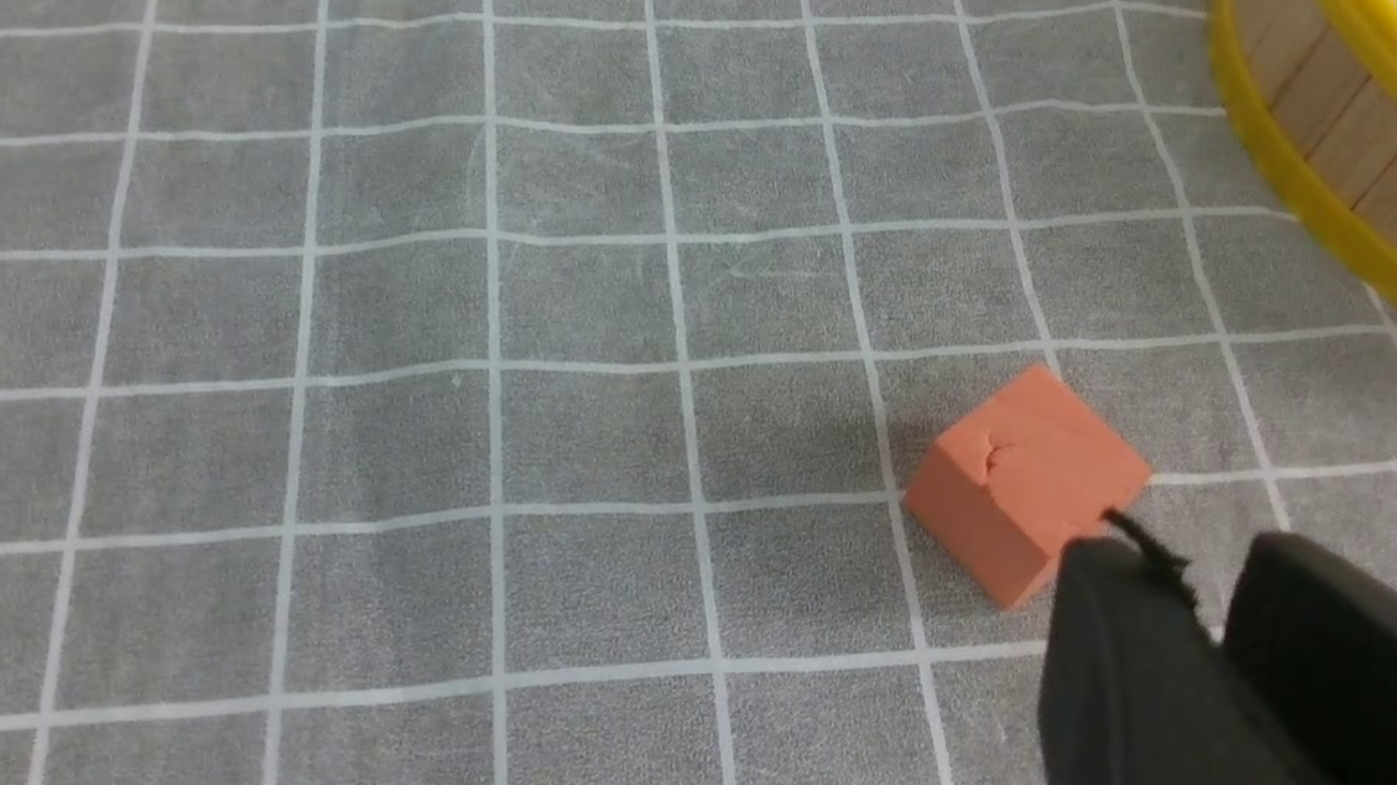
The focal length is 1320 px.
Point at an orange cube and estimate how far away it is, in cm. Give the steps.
Location: (1021, 479)
Opposite edges: (948, 552), (1093, 413)
Span in pixels = √((1093 − 948)² + (552 − 413)²) = 201 px
Real span ≈ 4.6 cm
Depth = focal length × real span / span in pixels = 1320 × 4.6 / 201 = 30.2 cm
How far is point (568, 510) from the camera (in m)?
0.31
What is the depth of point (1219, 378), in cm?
34.4
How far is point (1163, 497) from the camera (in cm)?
32.5
